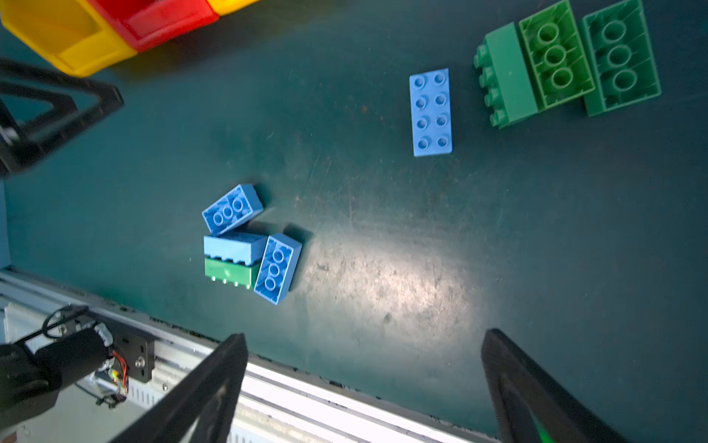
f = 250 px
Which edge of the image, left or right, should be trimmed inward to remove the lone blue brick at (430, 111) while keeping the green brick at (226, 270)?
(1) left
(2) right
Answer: (2)
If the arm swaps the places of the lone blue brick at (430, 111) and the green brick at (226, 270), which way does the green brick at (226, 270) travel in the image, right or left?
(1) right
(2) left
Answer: (1)
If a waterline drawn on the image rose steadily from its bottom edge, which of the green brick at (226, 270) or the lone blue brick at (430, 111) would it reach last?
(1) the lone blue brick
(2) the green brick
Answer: (1)
